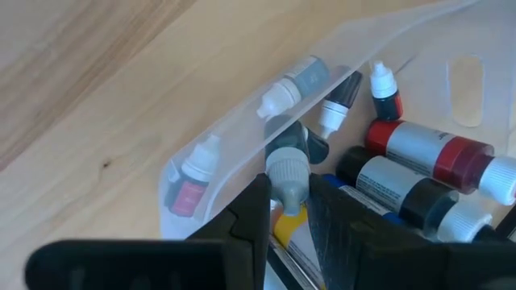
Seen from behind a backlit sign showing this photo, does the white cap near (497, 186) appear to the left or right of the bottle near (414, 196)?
Left
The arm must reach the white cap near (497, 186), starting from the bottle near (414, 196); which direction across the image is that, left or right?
Right
